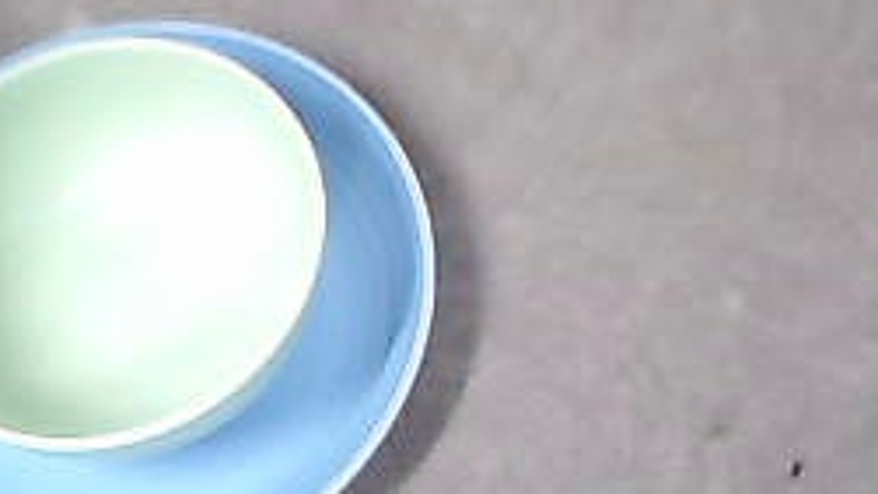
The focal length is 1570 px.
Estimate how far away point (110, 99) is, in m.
0.499
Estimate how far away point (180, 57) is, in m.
0.480
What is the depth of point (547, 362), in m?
0.479
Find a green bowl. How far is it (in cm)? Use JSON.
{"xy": [99, 239], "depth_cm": 51.4}
